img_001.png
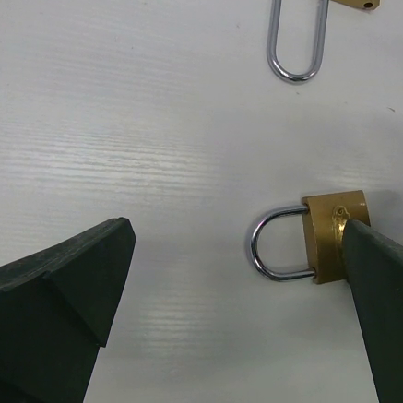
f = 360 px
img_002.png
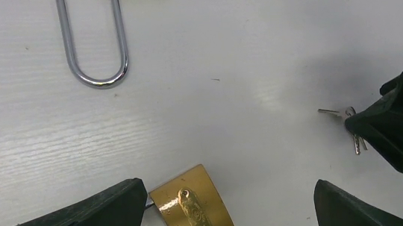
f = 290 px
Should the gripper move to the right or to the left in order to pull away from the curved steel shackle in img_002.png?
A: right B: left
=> A
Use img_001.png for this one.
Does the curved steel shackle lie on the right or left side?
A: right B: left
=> A
